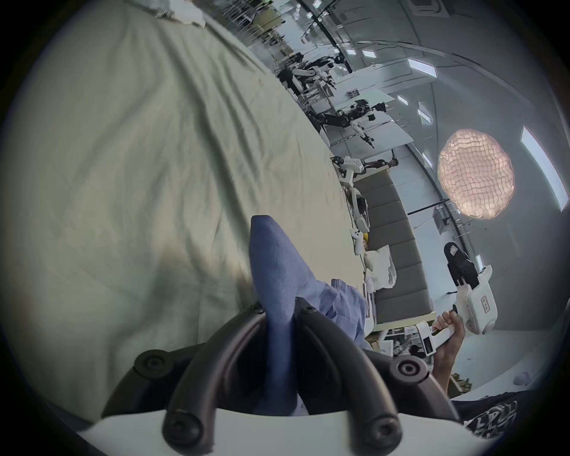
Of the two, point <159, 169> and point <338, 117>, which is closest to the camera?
That's point <159, 169>.
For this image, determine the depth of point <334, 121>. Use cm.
231.5 cm from the camera.
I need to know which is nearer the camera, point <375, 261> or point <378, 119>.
Point <375, 261> is the nearer one.
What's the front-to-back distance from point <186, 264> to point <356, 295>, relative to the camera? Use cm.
About 23.3 cm further away.
